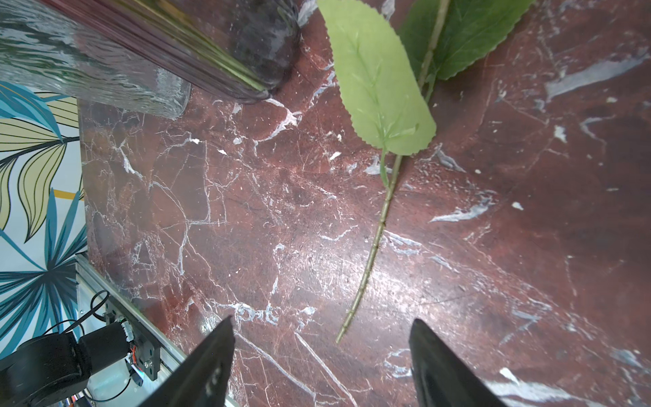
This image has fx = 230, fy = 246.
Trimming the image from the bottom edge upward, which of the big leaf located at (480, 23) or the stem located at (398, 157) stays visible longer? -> The big leaf
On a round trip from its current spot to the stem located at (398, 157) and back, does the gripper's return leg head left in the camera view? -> Yes
